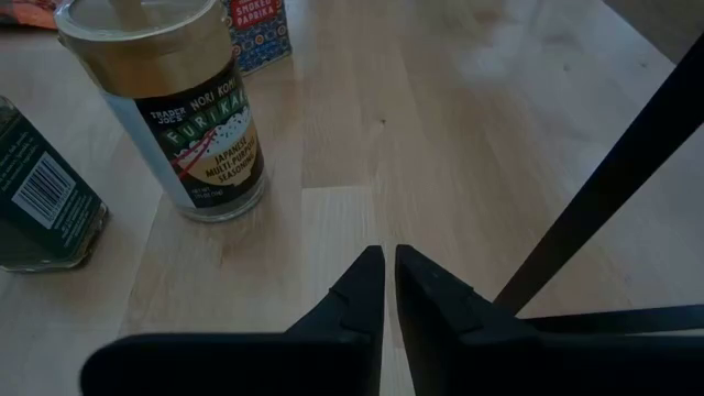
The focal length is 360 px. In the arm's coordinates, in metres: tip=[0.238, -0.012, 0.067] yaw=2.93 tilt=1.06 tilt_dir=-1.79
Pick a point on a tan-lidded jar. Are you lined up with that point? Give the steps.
Tan-lidded jar: at (150, 44)
Spot straight below the gripper: (373, 347)
Gap right in the picture ≈ -0.086 m
Gap up in the picture ≈ 0.071 m
Picture right, in the arm's axes = (cos(yaw), sin(yaw)) = (cos(2.93), sin(2.93)) = (-0.978, 0.210)
Picture up, in the arm's axes = (-sin(yaw), cos(yaw)) = (-0.210, -0.978)
Move = gap right · picture right + gap up · picture up = -0.086 · (-0.978, 0.210) + 0.071 · (-0.210, -0.978) = (0.069, -0.087) m
Goal = tip + move = (0.238, -0.012) + (0.069, -0.087) = (0.307, -0.099) m
Length of the move = √(0.069² + (-0.087)²) = 0.111 m
Lined up (within 0.02 m)? 0.111 ≥ 0.02, so no
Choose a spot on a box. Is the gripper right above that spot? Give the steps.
Box: at (257, 25)
Spot straight below the gripper: (373, 347)
Gap right in the picture ≈ -0.087 m
Gap up in the picture ≈ 0.236 m
Picture right, in the arm's axes = (cos(yaw), sin(yaw)) = (cos(2.93), sin(2.93)) = (-0.978, 0.210)
Picture up, in the arm's axes = (-sin(yaw), cos(yaw)) = (-0.210, -0.978)
Move = gap right · picture right + gap up · picture up = -0.087 · (-0.978, 0.210) + 0.236 · (-0.210, -0.978) = (0.036, -0.249) m
Goal = tip + move = (0.238, -0.012) + (0.036, -0.249) = (0.274, -0.261) m
Length of the move = √(0.036² + (-0.249)²) = 0.252 m
Lined up (within 0.02 m)? 0.252 ≥ 0.02, so no
